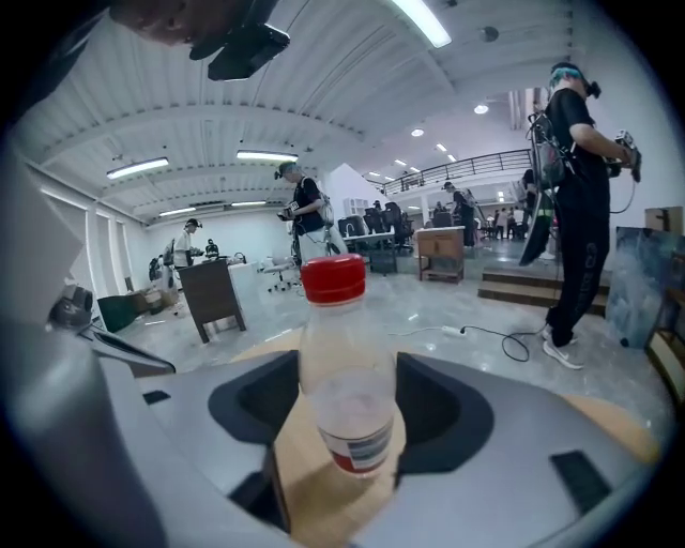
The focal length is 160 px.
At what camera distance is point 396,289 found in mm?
2116

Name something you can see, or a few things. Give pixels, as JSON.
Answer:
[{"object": "clear plastic bottle", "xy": [346, 368]}]

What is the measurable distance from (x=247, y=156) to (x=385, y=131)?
2.523 meters

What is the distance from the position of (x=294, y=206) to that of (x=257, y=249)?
481.1cm

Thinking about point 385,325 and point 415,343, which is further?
point 385,325

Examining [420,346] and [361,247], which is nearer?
[420,346]

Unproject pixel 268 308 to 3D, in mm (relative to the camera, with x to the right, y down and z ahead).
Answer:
(-1032, 440, 1982)

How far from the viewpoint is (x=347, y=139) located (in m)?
2.575

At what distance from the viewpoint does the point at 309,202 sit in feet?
5.331

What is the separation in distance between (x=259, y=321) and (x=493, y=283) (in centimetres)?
272.3

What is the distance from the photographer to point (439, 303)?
153.2 centimetres

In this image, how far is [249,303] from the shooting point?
2.257 m

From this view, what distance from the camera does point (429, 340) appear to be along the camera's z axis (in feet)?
3.322

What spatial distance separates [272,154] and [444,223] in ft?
11.503

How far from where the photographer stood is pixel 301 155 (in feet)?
10.193

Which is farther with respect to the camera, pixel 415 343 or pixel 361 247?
pixel 361 247

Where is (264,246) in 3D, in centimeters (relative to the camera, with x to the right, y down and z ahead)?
(-305.2, -107.1, 562.0)

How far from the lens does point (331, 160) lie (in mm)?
3444
